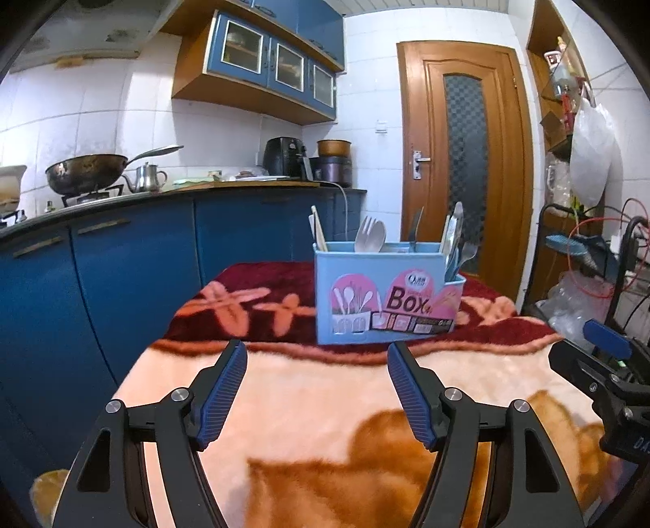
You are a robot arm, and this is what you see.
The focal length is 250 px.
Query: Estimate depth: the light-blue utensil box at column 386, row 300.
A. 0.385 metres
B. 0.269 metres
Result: B
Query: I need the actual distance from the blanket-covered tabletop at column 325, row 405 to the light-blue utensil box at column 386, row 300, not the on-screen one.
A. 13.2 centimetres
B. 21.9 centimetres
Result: A
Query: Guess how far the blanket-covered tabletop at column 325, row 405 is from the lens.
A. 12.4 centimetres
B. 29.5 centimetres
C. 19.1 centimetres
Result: C
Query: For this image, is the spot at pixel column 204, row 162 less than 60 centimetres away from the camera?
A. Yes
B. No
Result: B
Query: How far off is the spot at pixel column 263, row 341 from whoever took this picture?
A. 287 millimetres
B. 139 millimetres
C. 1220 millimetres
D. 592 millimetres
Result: A
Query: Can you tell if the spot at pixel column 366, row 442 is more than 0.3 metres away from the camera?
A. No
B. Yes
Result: A
